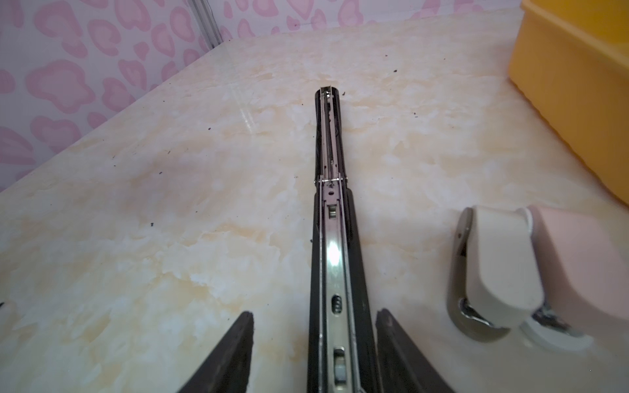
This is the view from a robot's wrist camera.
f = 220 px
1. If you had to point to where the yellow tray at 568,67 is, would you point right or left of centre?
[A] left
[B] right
B
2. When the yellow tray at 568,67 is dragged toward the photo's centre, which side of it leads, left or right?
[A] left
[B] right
A
